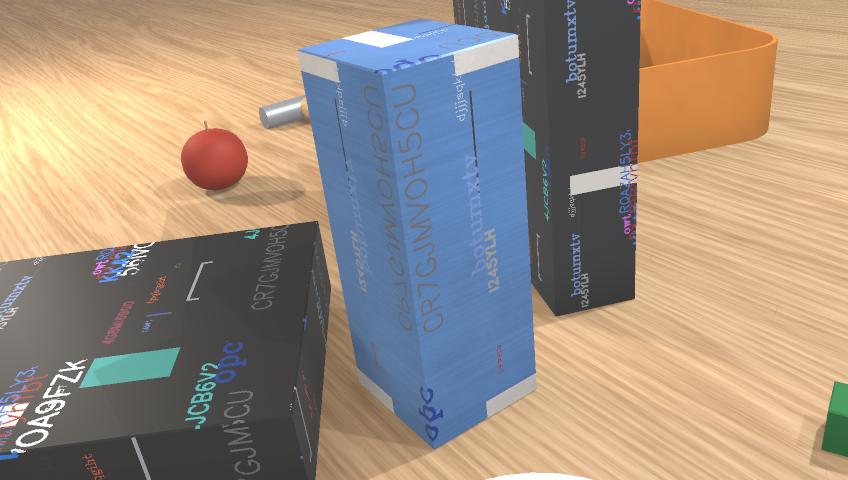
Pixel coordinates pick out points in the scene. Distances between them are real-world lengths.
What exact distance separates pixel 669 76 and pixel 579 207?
267mm

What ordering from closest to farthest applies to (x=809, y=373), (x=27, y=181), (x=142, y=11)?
(x=809, y=373)
(x=27, y=181)
(x=142, y=11)

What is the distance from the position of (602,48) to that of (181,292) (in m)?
0.279

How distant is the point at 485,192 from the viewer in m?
0.344

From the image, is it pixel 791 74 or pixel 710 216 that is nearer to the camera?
pixel 710 216

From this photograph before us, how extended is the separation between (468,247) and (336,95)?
0.301 feet

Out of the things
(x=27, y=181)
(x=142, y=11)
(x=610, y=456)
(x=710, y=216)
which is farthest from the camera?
(x=142, y=11)

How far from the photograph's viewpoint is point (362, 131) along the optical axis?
1.058 ft

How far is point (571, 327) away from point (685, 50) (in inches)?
19.86

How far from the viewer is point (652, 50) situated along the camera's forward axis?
91.1 centimetres

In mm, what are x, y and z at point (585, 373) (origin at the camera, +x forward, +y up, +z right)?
(422, -75, 91)

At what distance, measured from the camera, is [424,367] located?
357 mm

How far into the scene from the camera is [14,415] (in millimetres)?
356

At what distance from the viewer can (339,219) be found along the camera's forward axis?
0.377m

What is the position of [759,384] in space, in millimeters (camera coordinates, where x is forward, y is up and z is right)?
(398, -77, 179)

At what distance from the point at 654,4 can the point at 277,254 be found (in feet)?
2.037

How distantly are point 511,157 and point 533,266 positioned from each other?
0.167m

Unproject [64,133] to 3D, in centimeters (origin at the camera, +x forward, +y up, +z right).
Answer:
(97.2, 13.9, -46.8)

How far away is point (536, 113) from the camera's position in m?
0.432

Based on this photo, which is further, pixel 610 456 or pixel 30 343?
pixel 30 343

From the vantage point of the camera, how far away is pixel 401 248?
33.1 cm

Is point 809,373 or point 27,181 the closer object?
point 809,373

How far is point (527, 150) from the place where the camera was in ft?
1.519
